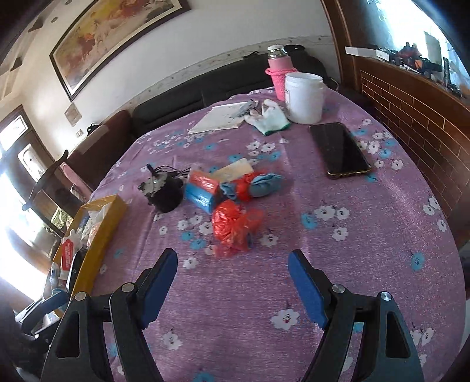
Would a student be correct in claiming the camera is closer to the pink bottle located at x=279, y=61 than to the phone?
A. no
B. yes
A. no
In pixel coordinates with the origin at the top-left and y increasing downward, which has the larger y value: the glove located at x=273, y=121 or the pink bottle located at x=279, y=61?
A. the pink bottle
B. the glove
B. the glove
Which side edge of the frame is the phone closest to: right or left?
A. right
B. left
A. right
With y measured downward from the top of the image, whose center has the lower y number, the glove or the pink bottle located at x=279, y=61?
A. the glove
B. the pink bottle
B. the pink bottle
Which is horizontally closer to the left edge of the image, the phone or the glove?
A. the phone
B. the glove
B. the glove
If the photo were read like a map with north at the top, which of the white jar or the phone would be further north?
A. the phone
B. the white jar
B. the white jar
